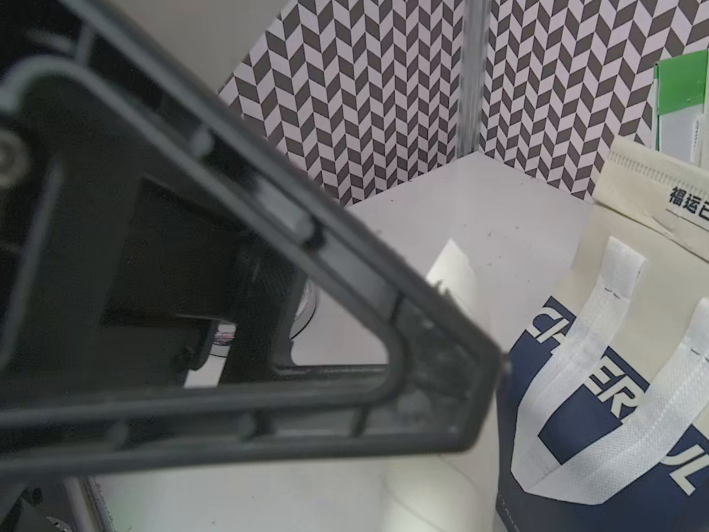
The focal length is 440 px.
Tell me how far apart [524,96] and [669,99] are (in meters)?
0.459

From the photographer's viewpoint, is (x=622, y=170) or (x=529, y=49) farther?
(x=529, y=49)

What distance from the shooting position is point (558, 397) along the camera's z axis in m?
0.230

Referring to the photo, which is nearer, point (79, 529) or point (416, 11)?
point (79, 529)

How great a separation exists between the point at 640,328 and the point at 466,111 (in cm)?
67.6

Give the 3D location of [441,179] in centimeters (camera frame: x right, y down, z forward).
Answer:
(15.6, -13.5, 75.4)

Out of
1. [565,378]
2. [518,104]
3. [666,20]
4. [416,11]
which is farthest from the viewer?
[518,104]

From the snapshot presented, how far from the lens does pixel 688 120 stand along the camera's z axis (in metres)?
0.297

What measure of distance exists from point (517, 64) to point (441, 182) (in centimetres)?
20.5

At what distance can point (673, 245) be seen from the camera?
180 millimetres

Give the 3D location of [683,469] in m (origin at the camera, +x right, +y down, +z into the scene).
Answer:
(0.149, 0.085, 0.172)

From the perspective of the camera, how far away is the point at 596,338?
0.729 ft

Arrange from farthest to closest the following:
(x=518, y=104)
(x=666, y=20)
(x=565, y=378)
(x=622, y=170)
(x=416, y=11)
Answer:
1. (x=518, y=104)
2. (x=416, y=11)
3. (x=666, y=20)
4. (x=565, y=378)
5. (x=622, y=170)

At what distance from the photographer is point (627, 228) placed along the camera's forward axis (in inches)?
7.91

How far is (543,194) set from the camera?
0.704 m

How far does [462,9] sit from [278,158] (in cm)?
76.5

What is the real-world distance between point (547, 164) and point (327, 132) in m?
0.362

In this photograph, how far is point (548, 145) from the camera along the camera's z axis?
0.706m

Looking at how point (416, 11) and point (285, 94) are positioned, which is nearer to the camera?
point (285, 94)

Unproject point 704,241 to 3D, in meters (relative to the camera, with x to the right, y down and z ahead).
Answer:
(0.147, -0.010, 0.168)

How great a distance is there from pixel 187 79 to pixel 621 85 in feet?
2.236

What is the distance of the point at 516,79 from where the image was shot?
2.353 feet

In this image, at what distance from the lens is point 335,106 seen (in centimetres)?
66.2
